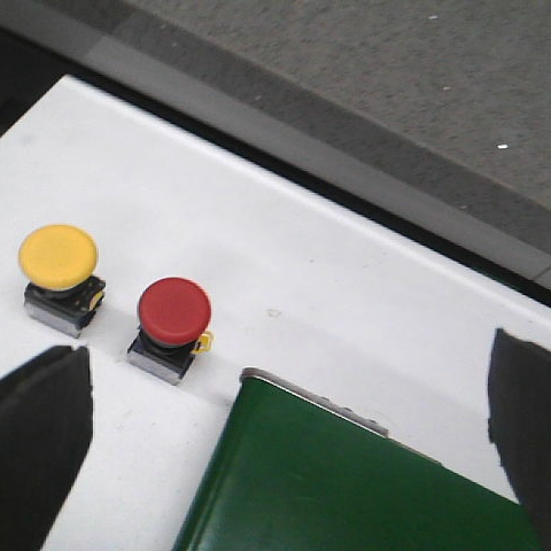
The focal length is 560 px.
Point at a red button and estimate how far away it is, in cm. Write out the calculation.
Pixel: (172, 304)
Opposite edges: (138, 311), (210, 311)
Size in pixels = 210 − 138 = 72 px
Physical size ≈ 3.7 cm
Distance from the camera = focal length × physical size / size in pixels = 560 × 3.7 / 72 = 28.8 cm
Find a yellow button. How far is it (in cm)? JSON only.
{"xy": [57, 255], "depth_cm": 29.3}
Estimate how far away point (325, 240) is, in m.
0.436
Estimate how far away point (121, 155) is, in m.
0.426
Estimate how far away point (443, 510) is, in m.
0.283
